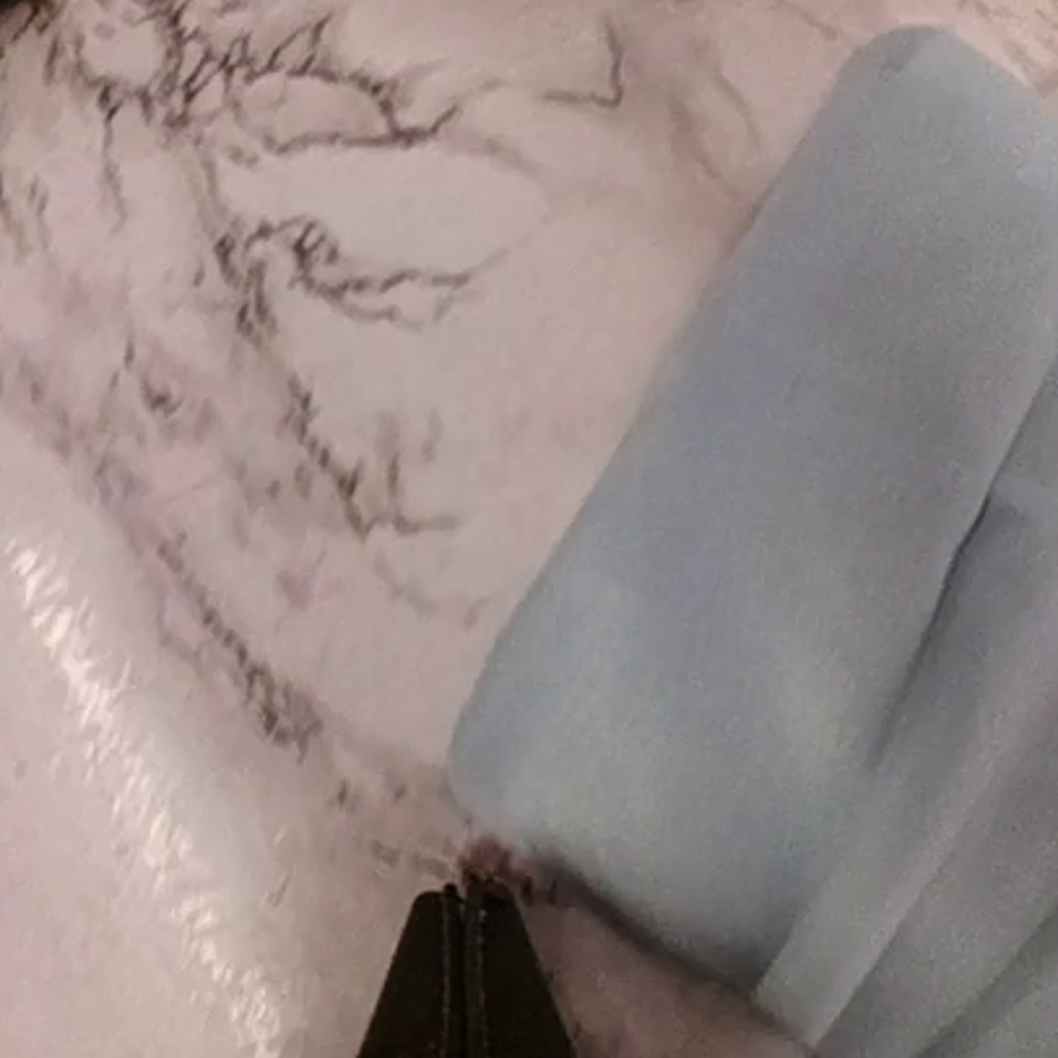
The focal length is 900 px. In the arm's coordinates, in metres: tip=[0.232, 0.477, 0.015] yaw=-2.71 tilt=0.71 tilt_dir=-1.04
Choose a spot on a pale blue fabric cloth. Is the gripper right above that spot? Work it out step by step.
Pale blue fabric cloth: at (892, 687)
Where the gripper would land: (463, 922)
Error right in the picture ≈ 0.052 m
Error up in the picture ≈ 0.025 m
Picture right, in the arm's axes = (cos(yaw), sin(yaw)) = (cos(-2.71), sin(-2.71)) = (-0.908, -0.418)
Picture up, in the arm's axes = (-sin(yaw), cos(yaw)) = (0.418, -0.908)
Move = error right × picture right + error up × picture up = 0.052 × (-0.908, -0.418) + 0.025 × (0.418, -0.908) = (-0.037, -0.044) m
Target = tip + move = (0.232, 0.477) + (-0.037, -0.044) = (0.195, 0.433) m
Length of the move = √((-0.037)² + (-0.044)²) = 0.057 m
Lined up (within 0.02 m)? 0.057 ≥ 0.02, so no
